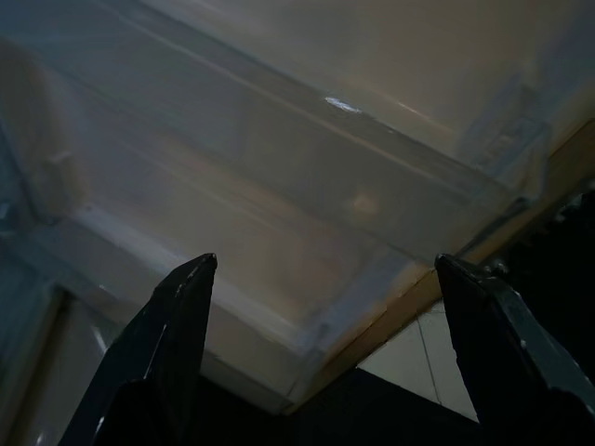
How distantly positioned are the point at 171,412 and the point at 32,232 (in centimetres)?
56.4

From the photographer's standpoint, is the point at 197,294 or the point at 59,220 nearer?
the point at 197,294

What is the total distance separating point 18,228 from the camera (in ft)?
1.650

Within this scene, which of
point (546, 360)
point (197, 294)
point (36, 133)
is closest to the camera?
point (546, 360)

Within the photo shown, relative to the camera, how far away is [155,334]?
7.3 centimetres

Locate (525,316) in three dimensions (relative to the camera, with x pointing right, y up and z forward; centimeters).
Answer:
(4.4, -2.0, 7.6)

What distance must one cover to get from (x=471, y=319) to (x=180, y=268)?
74mm

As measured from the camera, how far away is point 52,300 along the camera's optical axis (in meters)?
0.644

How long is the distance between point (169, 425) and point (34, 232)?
564 mm

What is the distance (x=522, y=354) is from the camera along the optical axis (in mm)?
69

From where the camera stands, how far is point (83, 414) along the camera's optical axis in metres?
0.063

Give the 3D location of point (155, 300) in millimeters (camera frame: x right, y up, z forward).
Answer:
(-34, -19, 84)

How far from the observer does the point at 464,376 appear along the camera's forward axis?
0.096 m

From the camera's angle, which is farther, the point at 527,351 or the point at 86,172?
the point at 86,172

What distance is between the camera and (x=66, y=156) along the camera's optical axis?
1.560 feet

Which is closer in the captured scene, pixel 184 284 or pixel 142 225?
pixel 184 284

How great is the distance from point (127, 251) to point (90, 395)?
0.532m

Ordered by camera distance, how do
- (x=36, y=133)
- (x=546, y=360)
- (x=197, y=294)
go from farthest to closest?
(x=36, y=133), (x=197, y=294), (x=546, y=360)

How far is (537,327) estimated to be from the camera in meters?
0.074

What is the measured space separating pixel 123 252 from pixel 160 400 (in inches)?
21.42

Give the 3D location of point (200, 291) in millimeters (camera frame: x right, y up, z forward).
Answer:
(-27, -19, 96)

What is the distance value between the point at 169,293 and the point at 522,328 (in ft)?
0.244

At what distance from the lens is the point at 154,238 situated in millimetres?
537
